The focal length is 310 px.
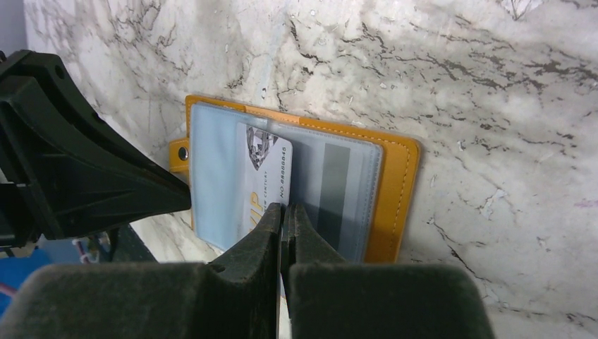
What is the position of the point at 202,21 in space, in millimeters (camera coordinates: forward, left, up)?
(190, 62, 94)

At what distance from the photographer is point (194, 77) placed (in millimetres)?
206

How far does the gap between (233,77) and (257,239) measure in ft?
0.39

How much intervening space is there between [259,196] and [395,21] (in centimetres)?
10.5

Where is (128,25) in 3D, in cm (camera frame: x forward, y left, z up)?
(25.3, 14.5, 12.2)

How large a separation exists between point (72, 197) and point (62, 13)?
29.4cm

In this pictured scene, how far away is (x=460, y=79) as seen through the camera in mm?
106

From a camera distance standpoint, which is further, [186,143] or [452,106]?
[186,143]

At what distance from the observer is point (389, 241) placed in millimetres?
131

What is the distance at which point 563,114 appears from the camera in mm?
91

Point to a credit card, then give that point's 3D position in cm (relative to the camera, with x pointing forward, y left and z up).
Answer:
[264, 173], at (16.0, 1.9, -0.1)

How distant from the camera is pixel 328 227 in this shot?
0.15 meters

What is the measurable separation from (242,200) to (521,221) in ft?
0.44

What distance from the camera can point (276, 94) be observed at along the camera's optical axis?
0.530 feet

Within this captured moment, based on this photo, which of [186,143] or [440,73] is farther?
[186,143]

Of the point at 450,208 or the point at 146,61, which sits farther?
the point at 146,61

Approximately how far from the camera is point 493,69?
0.10 meters

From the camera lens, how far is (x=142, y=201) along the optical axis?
0.21 m
